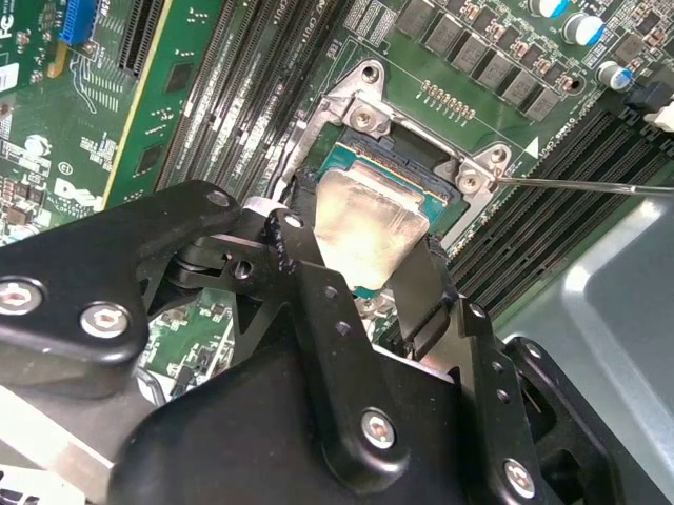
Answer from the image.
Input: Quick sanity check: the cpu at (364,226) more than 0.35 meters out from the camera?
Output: No
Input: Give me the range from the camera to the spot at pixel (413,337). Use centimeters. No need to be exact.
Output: Approx. 13 centimeters
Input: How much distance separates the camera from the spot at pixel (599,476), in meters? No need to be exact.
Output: Approx. 0.08 meters
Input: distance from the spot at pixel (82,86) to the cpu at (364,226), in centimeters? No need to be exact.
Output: Approx. 11 centimeters
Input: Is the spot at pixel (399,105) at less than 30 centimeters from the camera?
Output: Yes
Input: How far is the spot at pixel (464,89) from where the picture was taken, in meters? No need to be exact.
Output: Approx. 0.14 meters
